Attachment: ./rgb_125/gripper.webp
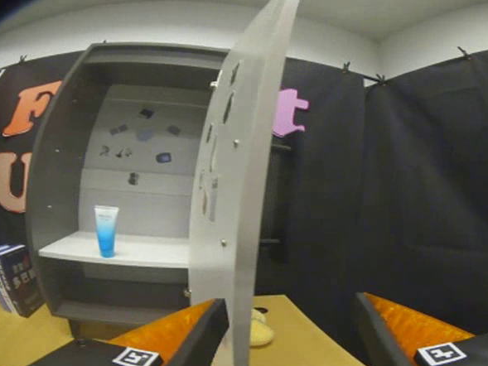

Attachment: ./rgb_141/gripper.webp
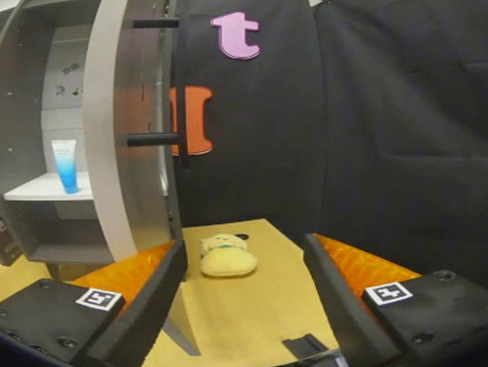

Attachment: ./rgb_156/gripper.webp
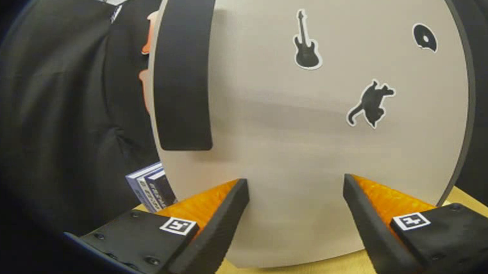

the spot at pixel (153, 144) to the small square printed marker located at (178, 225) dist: 0.958 m
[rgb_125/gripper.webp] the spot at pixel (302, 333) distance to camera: 0.712 m
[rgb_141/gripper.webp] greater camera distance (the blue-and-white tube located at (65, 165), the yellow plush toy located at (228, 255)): the yellow plush toy
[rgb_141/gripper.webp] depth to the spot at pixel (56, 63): 0.596 m
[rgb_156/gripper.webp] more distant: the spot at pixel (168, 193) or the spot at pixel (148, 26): the spot at pixel (148, 26)
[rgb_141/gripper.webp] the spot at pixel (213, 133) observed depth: 1.000 m
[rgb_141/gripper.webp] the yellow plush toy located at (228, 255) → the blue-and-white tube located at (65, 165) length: 0.505 m
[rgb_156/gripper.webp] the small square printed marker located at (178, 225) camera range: 0.089 m
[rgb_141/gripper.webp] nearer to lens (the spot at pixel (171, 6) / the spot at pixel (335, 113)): the spot at pixel (171, 6)
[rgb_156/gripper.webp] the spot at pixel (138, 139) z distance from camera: 0.978 m
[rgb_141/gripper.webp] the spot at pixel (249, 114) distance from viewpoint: 1.019 m
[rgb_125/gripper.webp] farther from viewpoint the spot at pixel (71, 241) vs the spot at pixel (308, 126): the spot at pixel (308, 126)
